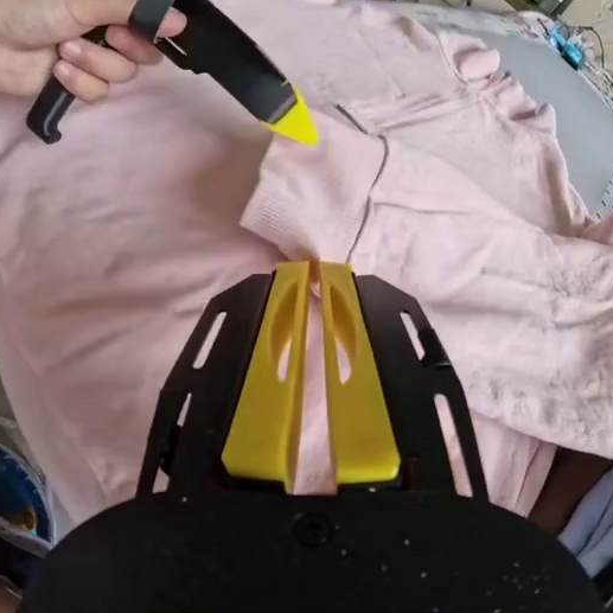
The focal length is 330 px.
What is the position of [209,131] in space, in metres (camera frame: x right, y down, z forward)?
(-0.085, -0.149, 0.256)

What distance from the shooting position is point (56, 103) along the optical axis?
0.499 feet

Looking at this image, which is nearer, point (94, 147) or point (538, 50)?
point (94, 147)

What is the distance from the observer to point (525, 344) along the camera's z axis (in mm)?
262

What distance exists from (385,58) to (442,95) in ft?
0.329

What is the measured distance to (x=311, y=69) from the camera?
338mm

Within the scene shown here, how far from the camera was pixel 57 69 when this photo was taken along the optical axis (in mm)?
134

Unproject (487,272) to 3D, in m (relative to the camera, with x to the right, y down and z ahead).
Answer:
(0.163, -0.028, 0.274)

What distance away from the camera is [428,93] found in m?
0.381

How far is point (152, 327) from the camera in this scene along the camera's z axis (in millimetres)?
201

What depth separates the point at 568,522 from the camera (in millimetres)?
219

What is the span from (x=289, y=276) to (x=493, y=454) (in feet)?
0.780

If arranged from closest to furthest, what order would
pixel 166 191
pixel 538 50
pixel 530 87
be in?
pixel 166 191 < pixel 530 87 < pixel 538 50

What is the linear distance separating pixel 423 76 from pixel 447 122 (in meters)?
0.106

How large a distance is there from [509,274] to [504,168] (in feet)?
0.598

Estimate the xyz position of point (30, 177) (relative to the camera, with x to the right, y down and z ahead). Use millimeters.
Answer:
(-225, -97, 203)

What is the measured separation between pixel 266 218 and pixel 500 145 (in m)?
0.386

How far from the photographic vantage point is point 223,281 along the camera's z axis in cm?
22.1

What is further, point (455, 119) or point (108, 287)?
point (455, 119)

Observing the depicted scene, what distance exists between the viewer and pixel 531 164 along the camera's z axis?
1.271ft

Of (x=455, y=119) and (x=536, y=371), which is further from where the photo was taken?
(x=455, y=119)

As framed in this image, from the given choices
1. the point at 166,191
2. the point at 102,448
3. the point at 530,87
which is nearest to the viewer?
the point at 102,448

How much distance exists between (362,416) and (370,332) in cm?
2.6
